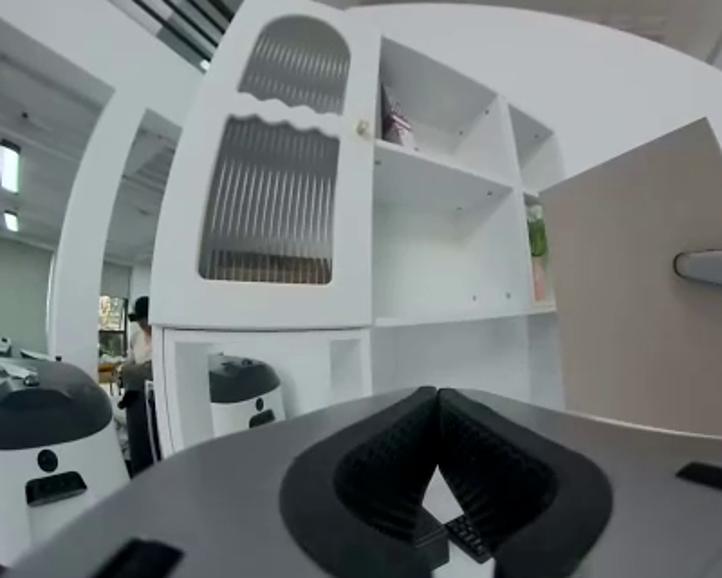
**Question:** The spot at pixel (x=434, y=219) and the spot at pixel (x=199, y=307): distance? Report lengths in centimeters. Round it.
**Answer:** Roughly 63 cm.

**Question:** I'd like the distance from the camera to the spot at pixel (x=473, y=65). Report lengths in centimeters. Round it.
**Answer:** Roughly 104 cm.

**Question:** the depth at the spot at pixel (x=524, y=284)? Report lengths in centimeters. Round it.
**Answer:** Roughly 57 cm.

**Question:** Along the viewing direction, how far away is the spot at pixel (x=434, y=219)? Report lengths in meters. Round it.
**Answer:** Roughly 0.76 m.

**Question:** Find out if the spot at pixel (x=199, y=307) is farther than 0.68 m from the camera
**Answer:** Nope.

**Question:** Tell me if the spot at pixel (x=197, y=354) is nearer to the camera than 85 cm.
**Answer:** Yep.

